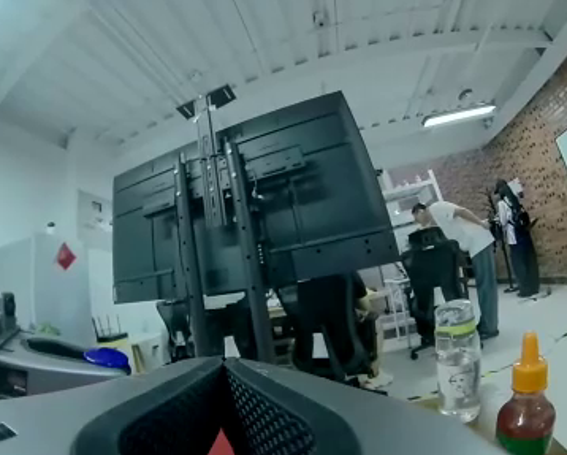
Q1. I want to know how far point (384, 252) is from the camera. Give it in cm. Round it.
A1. 78

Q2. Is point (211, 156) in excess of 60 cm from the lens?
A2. yes

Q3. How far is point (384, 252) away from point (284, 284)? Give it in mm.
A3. 345

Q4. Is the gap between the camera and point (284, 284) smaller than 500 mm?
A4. no

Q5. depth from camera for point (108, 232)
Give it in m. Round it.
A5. 2.12

